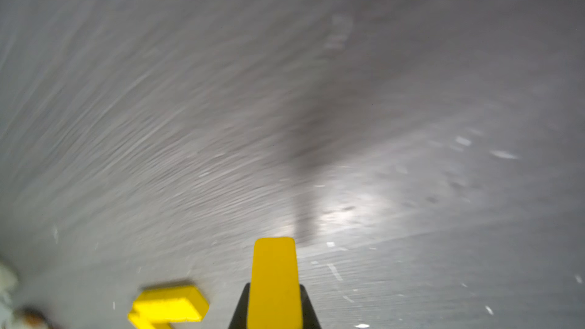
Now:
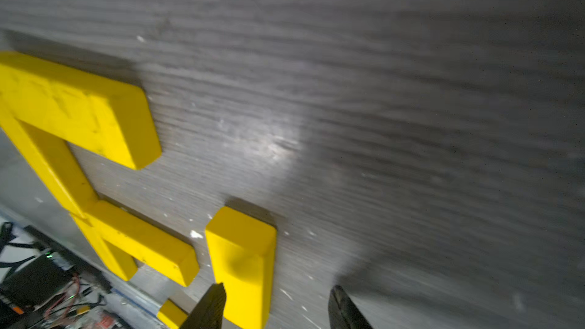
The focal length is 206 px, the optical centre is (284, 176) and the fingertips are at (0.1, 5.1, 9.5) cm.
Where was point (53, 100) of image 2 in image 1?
[165, 306]
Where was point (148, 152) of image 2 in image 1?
[204, 309]
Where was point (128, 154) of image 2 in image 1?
[196, 315]
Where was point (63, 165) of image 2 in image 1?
out of view
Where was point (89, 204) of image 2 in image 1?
out of view
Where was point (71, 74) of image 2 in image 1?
[169, 293]
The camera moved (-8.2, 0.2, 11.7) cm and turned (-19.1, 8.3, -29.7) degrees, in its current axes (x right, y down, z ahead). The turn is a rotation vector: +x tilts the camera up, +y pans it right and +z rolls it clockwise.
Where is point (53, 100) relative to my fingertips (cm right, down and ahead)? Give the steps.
Match in image 1: (165, 306)
Lens distortion: small, but non-square pixels can throw off triangulation
Estimated depth ≈ 8.3 cm
Right of the camera ≈ -9.4 cm
Down from the camera ≈ -2.9 cm
From the fingertips = (right, down, depth) - fingertips = (-9.4, -2.9, 8.3) - (0.1, 5.1, 9.5) = (-9.5, -8.0, -1.2) cm
Between the fingers? no
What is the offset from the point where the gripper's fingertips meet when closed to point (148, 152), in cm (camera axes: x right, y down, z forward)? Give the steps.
Match in image 1: (204, 309)
Lens distortion: small, but non-square pixels can throw off triangulation
Estimated depth ≈ 8.8 cm
Right of the camera = (x - centre x) × depth / focal length = (148 - 284) × 8.8 / 206 = -5.8 cm
Down from the camera = (y - centre y) × depth / focal length = (152 - 176) × 8.8 / 206 = -1.0 cm
From the fingertips = (right, down, depth) - fingertips = (-5.8, -1.0, 8.8) - (0.1, 5.1, 9.5) = (-5.9, -6.1, -0.7) cm
Between the fingers? no
